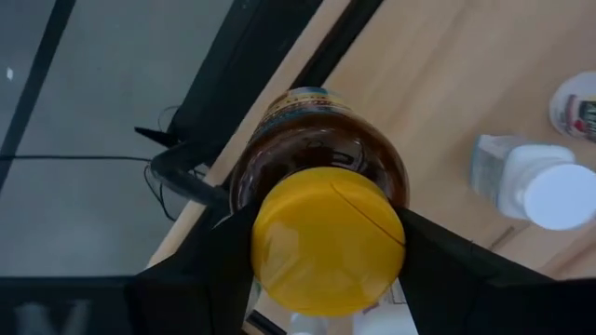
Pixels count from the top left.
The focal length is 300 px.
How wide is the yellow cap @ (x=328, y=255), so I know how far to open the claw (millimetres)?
roughly 44 mm
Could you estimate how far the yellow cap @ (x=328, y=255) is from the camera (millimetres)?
roughly 85 mm
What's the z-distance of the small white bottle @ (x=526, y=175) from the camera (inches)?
roughly 6.8 in
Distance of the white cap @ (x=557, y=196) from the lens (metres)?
roughly 0.163 m
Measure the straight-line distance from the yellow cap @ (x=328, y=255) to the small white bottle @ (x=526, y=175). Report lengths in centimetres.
roughly 15.4 cm
